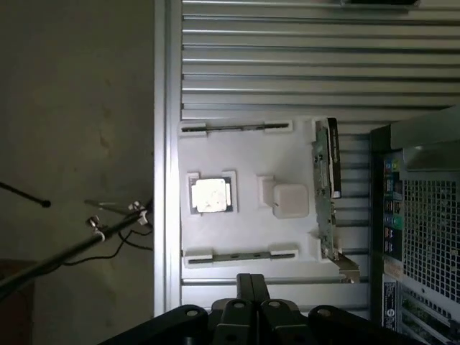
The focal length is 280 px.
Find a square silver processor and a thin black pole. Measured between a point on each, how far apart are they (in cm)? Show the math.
Square silver processor: at (210, 193), depth ≈ 36.5 cm
Thin black pole: at (45, 204), depth ≈ 123.2 cm
Offset across the image ≈ 79.0 cm
Depth offset = 123.2 − 36.5 = 86.7 cm
Straight-line distance = √(offset across the image² + depth offset²) = √(79.0² + 86.7²) = 117.3 cm
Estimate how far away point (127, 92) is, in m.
1.246
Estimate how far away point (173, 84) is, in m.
0.385
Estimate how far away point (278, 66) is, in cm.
38.8
